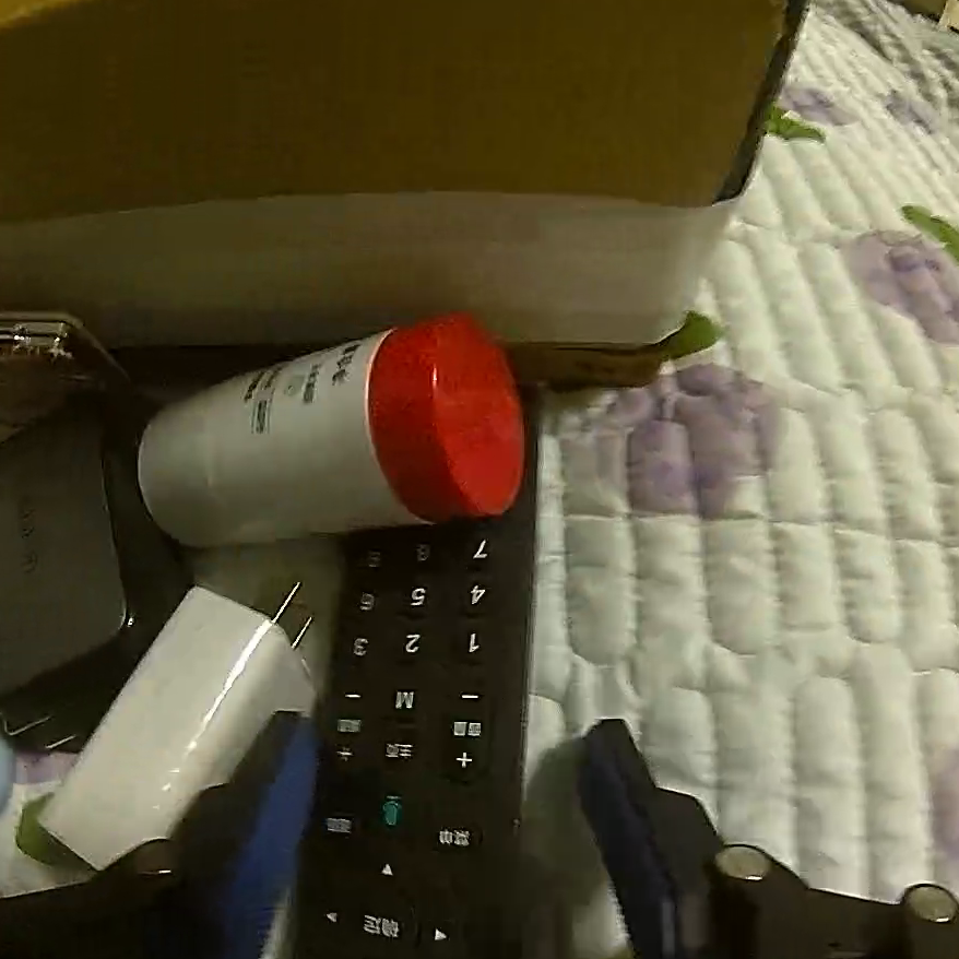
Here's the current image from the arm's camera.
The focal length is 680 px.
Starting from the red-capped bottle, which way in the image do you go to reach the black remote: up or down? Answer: Down.
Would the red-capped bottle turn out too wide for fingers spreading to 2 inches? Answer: Nope.
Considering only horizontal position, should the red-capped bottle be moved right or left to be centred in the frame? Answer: Right.
